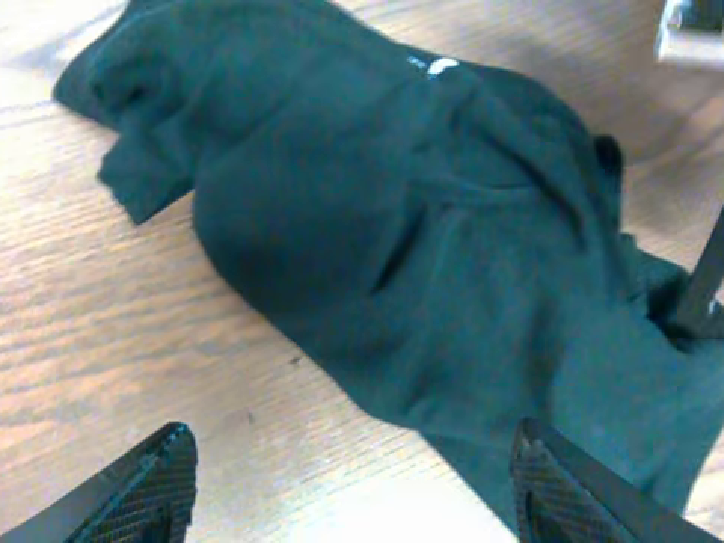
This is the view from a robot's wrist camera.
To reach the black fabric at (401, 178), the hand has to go right.
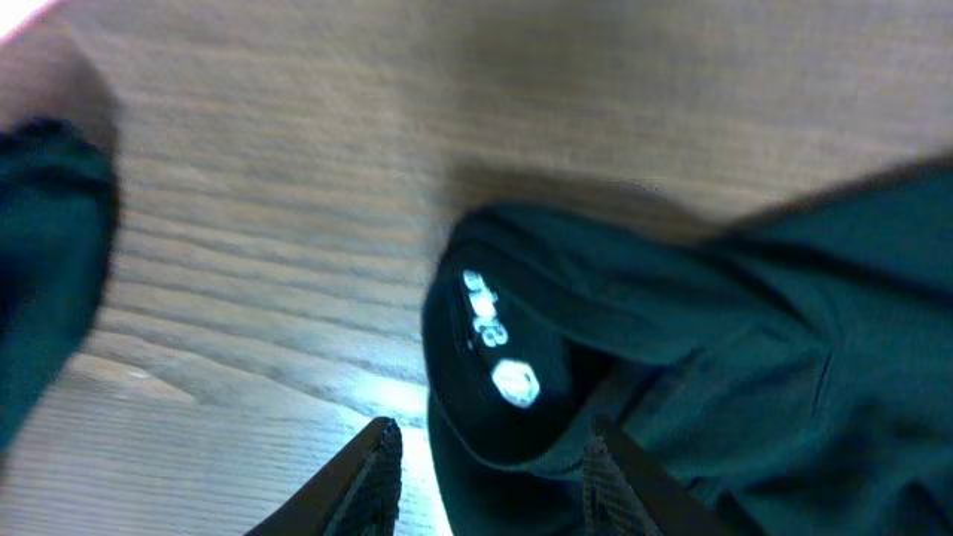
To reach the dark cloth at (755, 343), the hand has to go right.
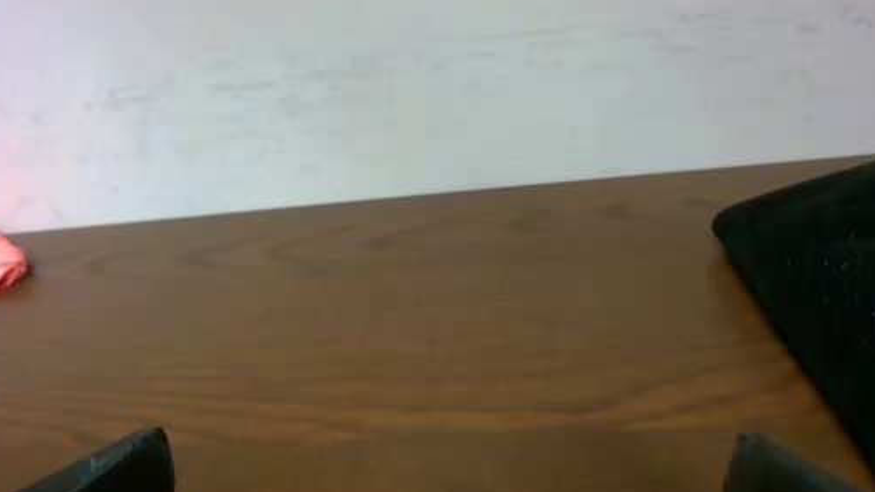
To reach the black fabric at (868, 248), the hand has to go right.
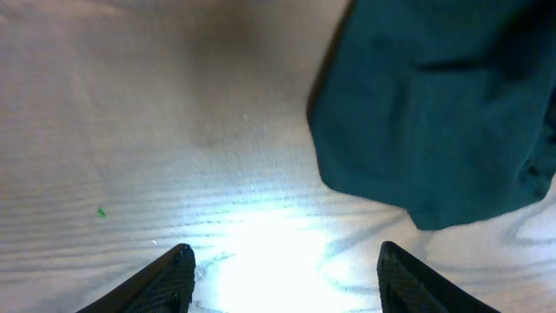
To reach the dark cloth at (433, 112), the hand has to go right.
